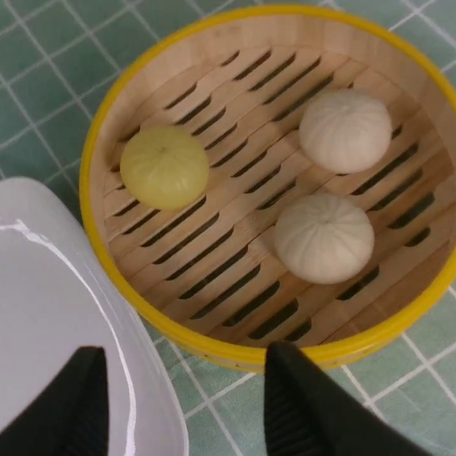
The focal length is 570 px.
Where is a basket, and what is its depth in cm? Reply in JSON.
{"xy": [226, 81], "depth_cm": 39.8}
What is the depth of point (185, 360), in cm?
36.1
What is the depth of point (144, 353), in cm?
34.6
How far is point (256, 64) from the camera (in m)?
0.402
